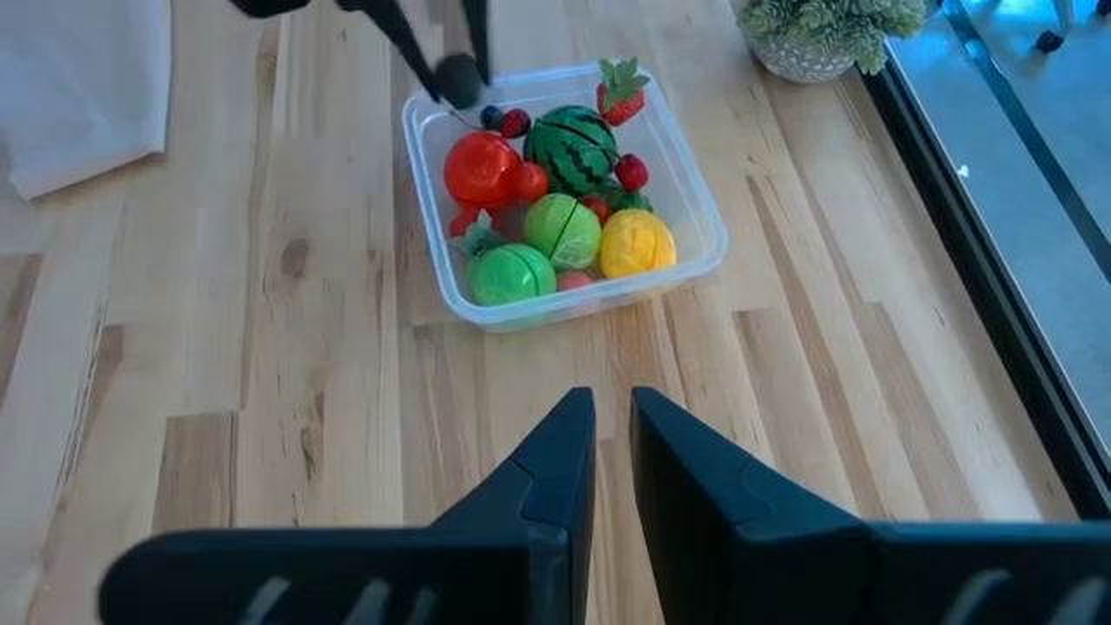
Where along the depth axis is the produce near (637, 242), counting from the camera? No need to be exact. -> 37 cm
Exceeds 2 cm in width: the striped dark green melon? Return a boolean. -> true
Which object lies further away from the lens, the striped dark green melon or the potted plant? -> the potted plant
